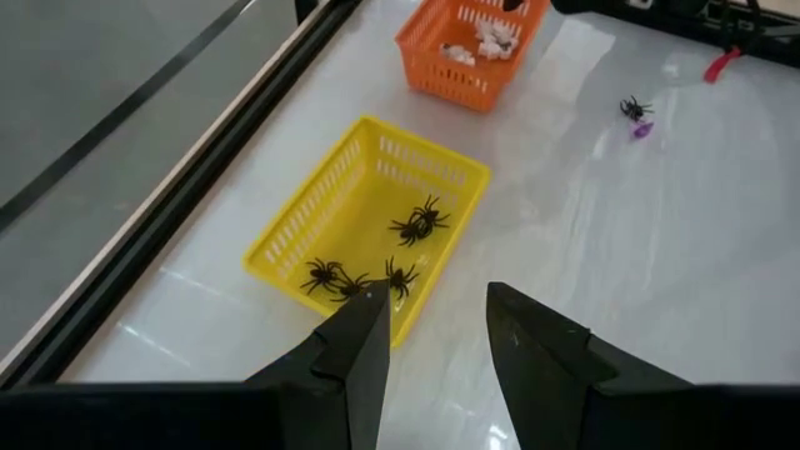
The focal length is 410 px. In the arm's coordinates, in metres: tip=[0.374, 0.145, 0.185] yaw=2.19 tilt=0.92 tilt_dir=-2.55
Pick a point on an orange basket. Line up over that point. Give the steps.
Orange basket: at (440, 24)
Going straight down, the gripper lands at: (407, 409)
Gap right in the picture ≈ 0.036 m
Gap up in the picture ≈ 0.388 m
Picture right, in the arm's axes = (cos(yaw), sin(yaw)) = (cos(2.19), sin(2.19)) = (-0.580, 0.814)
Picture up, in the arm's axes = (-sin(yaw), cos(yaw)) = (-0.814, -0.580)
Move = gap right × picture right + gap up × picture up = 0.036 × (-0.580, 0.814) + 0.388 × (-0.814, -0.580) = (-0.337, -0.196) m
New position = tip + move = (0.374, 0.145) + (-0.337, -0.196) = (0.037, -0.051) m
Length of the move = √((-0.337)² + (-0.196)²) = 0.390 m
Lined up already (within 0.02 m)? 0.390 ≥ 0.02, so no
